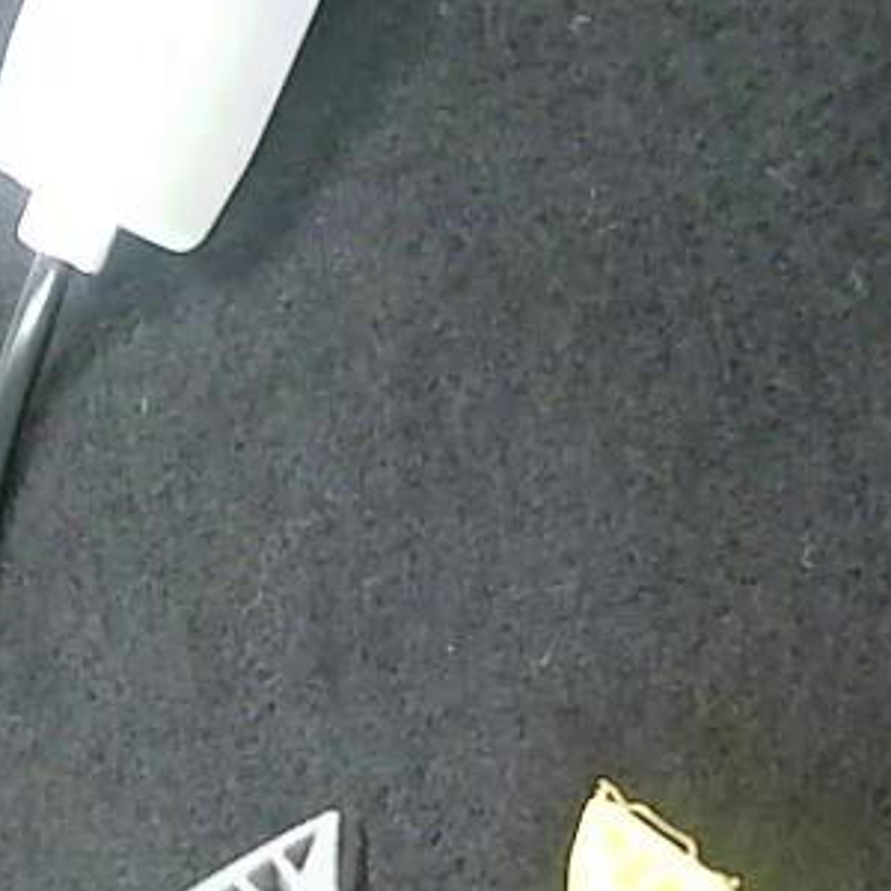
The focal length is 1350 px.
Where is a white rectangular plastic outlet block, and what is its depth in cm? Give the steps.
Location: (155, 49)
Opposite edges: (16, 26), (263, 128)
Size in pixels = sqrt((263 - 16)**2 + (128 - 26)**2) = 267 px
Physical size ~ 3.4 cm
Depth = focal length * physical size / size in pixels = 1350 * 3.4 / 267 = 17.2 cm
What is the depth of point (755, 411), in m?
0.154
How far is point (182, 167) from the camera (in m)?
0.174
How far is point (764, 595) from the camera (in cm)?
15.0
